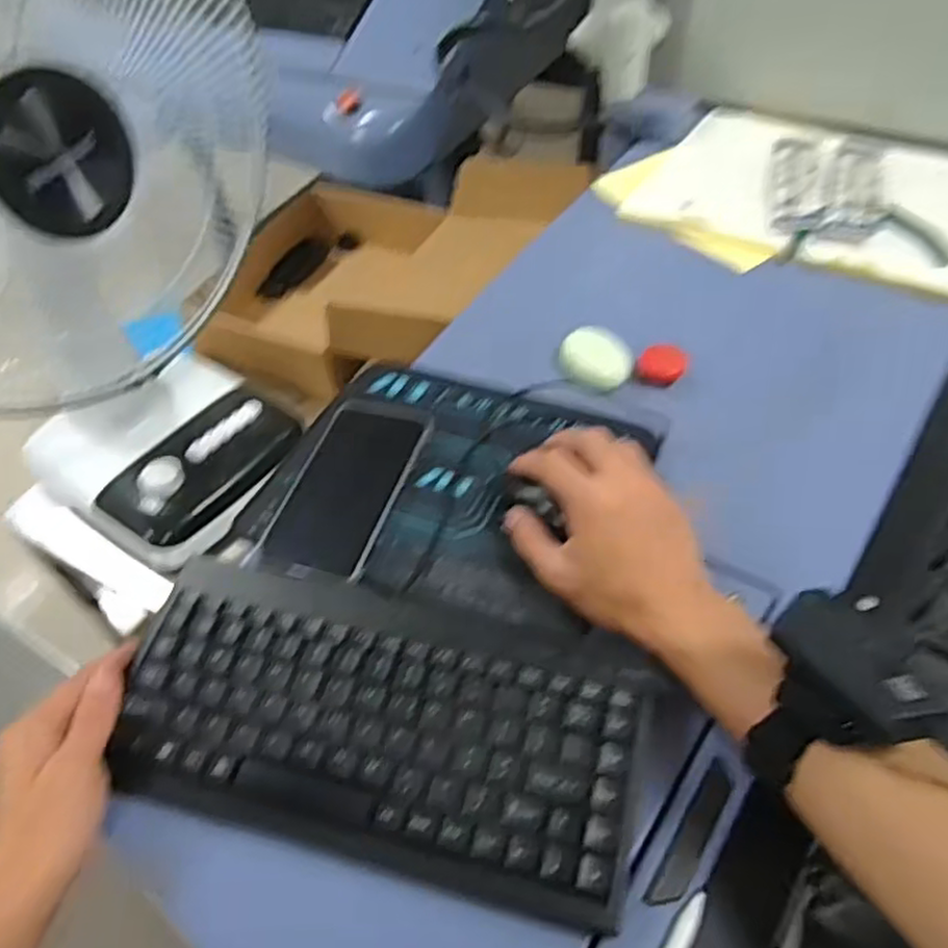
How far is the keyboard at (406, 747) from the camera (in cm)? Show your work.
Opposite edges: (133, 657), (632, 806)
Physical span ≈ 28.7 cm
Span in the image = sqrt((632 - 133)^2 + (806 - 657)^2) = 521 px
Focal length ≈ 740 px
Distance from the camera = focal length * physical span / span in the image = 740 * 28.7 / 521 = 40.8 cm
